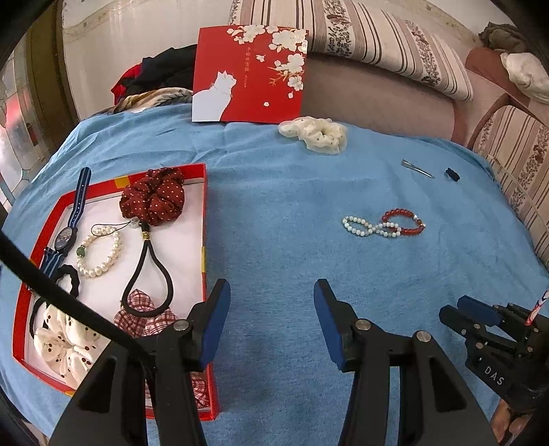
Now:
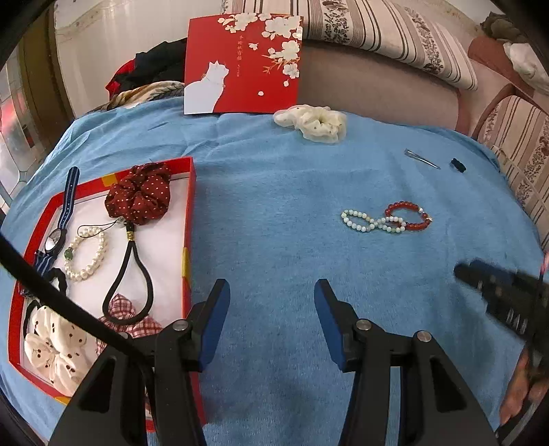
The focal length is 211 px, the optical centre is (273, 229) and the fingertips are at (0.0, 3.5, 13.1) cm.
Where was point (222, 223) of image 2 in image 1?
[234, 226]
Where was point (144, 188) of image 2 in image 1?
[160, 191]
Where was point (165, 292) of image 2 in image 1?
[181, 288]
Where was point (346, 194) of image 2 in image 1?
[347, 201]
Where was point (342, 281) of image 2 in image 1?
[343, 281]
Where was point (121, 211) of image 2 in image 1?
[136, 212]
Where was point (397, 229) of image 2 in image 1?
[393, 234]
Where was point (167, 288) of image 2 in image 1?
[183, 284]
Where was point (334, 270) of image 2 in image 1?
[336, 271]
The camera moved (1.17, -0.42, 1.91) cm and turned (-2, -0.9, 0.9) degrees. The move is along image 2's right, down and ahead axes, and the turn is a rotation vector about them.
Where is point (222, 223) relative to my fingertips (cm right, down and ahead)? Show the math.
In image 1: (234, 226)
Lens distortion: small
Corrected for the turn = (234, 226) rotated by (2, 0.9, -0.9) degrees = (237, 219)
Shift in x = 237 - 222 = 15 px
Pixels from centre = 237 - 273 = -36 px
Depth = (focal length · move right - pixels from centre · move ahead) / shift = (211 · 1.17 - (-36) · 1.91) / 15 = (246.87 - (-68.76)) / 15 = 315.63 / 15 = 21.0 cm
Right of the camera = (x - centre x) · depth / focal length = (222 - 273) · 21.0 / 211 = -5.1 cm
Down from the camera = (y - centre y) · depth / focal length = (223 - 229) · 21.0 / 211 = -0.6 cm
Offset = (right, down, depth) - fingertips = (-5.1, -0.6, 21.0) - (0.0, 3.5, 13.1) = (-5.1, -4.1, 7.9) cm
Would closing now pinch that exact spot? no
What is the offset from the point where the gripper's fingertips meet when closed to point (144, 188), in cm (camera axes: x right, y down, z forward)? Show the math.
In image 1: (160, 191)
Lens distortion: too large to triangulate
Depth ≈ 18.6 cm
Right of the camera ≈ -13.3 cm
Down from the camera ≈ -4.3 cm
Offset = (right, down, depth) - fingertips = (-13.3, -4.3, 18.6) - (0.0, 3.5, 13.1) = (-13.3, -7.8, 5.5) cm
Would closing now pinch that exact spot? no
